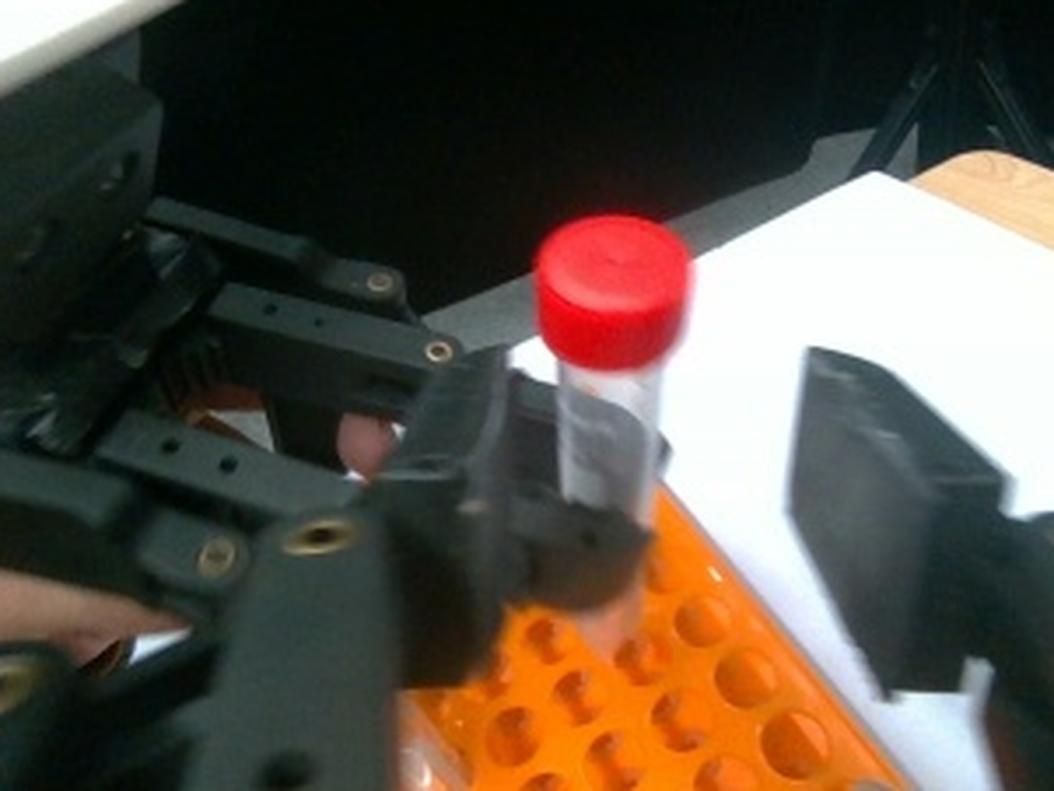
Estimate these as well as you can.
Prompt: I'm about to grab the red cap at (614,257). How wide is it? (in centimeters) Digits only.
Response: 1.9

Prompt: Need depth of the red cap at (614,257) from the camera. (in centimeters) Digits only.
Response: 10.4

